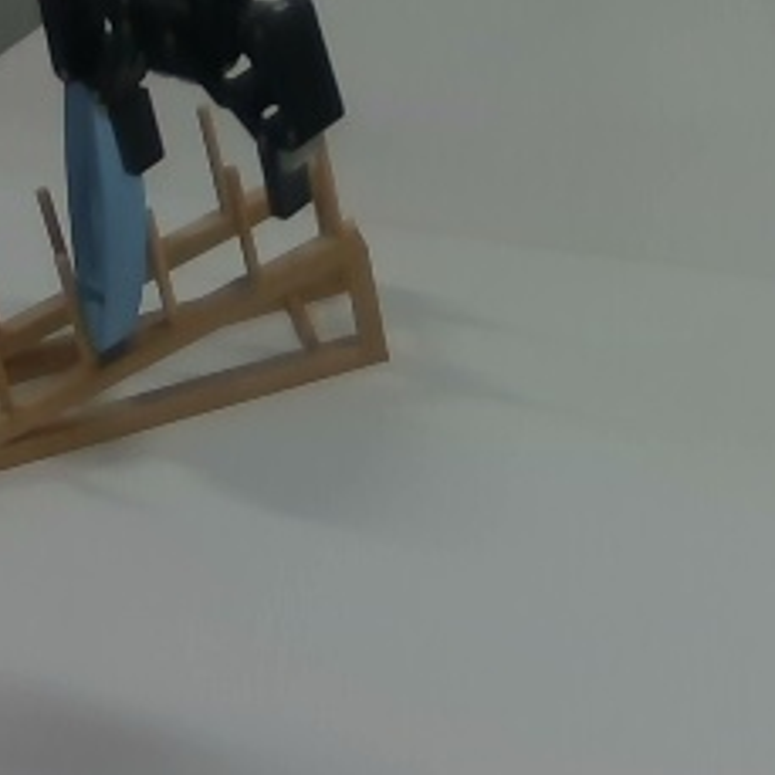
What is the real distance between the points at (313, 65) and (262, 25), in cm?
3.2
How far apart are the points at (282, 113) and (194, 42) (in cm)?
4.9
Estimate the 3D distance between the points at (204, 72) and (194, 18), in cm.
2.3
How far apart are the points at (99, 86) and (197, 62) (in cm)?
8.0
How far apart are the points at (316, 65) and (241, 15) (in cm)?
3.7
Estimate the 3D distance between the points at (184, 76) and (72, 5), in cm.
6.6
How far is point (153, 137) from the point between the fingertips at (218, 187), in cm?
4.6
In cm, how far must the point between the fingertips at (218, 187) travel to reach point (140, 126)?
4.8
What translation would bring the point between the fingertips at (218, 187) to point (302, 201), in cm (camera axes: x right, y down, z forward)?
4.2, 0.9, -3.5
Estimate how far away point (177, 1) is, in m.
0.857
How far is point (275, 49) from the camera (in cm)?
83.5
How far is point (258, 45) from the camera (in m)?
0.840
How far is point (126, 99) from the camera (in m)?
0.932
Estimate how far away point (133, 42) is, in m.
0.882
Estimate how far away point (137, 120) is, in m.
0.940
